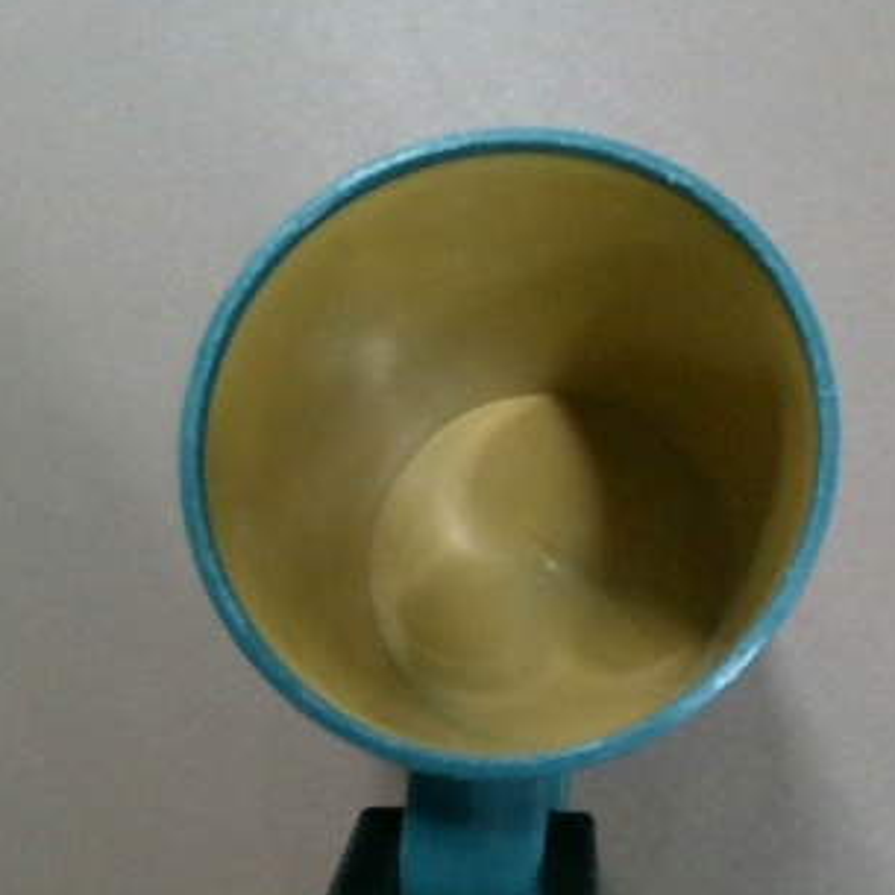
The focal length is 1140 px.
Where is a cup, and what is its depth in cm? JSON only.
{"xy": [509, 447], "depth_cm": 23.7}
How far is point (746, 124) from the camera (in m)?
0.255
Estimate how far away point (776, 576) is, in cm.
14.0
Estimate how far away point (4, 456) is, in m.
0.252
